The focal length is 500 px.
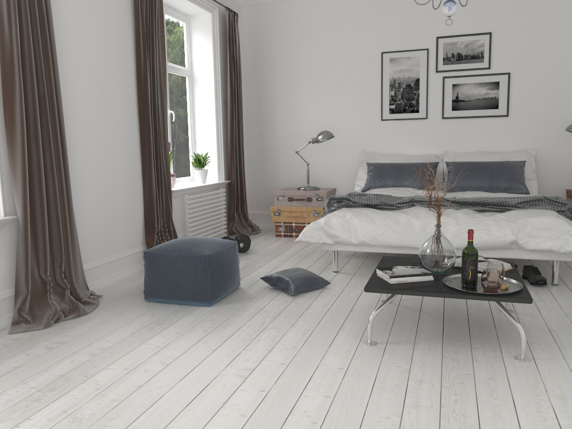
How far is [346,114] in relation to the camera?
20.3ft

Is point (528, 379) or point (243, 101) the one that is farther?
point (243, 101)

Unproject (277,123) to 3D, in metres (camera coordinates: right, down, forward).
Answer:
(-0.11, -1.20, 6.49)

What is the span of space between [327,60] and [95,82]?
322 cm

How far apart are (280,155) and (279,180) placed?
13.1 inches

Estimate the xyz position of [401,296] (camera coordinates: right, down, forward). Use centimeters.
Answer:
(82, 58, 350)

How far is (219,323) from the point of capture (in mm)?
3040

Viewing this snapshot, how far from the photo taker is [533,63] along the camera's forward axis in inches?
216

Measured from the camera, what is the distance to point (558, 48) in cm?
539

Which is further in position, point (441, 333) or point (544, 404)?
point (441, 333)

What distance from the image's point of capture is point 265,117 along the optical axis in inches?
257

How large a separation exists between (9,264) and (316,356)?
201cm

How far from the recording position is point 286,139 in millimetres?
6485

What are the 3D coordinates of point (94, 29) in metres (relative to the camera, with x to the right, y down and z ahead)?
(-1.47, -1.41, 3.79)

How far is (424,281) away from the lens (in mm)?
2738

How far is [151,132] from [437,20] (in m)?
3.58

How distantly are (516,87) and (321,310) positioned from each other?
3.90 metres

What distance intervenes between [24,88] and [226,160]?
3156mm

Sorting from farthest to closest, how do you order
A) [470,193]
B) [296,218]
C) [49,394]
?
[296,218] → [470,193] → [49,394]

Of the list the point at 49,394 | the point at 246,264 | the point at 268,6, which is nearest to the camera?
the point at 49,394

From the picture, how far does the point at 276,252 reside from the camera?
16.6 feet

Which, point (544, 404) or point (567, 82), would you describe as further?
point (567, 82)

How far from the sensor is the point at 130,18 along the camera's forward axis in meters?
4.21
